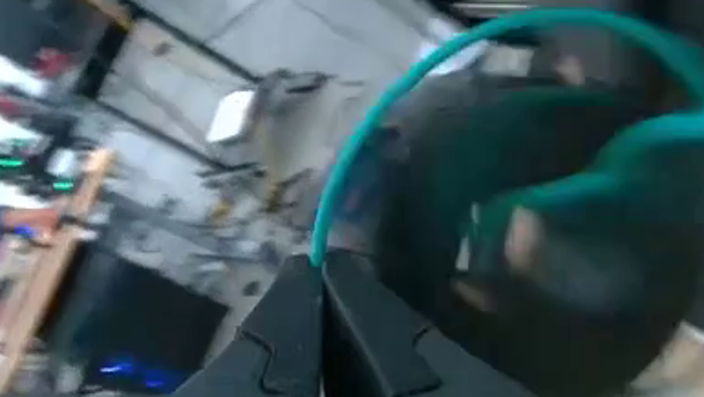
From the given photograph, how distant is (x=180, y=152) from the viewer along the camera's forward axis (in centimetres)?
302.1

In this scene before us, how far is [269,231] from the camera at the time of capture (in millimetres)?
2484

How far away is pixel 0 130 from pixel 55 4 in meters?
0.743

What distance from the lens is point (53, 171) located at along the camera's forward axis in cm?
240.7

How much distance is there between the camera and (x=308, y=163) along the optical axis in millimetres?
2484

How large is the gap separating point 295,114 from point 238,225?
1.939ft

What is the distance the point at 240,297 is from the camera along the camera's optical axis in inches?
95.66

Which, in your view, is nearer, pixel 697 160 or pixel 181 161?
pixel 697 160

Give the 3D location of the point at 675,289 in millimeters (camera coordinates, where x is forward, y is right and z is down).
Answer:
(138, 69, 19)

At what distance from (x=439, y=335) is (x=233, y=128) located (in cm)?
289.5

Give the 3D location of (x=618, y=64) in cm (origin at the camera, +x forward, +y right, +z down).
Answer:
(14.5, 6.1, -3.1)

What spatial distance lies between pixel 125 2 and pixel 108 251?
1.071 metres

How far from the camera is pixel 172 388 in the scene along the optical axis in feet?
7.800

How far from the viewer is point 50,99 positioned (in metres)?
2.537

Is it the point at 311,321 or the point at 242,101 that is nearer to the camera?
the point at 311,321

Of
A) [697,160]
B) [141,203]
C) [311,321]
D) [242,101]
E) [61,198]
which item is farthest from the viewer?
[242,101]

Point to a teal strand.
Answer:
[467,39]

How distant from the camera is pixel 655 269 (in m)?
0.138
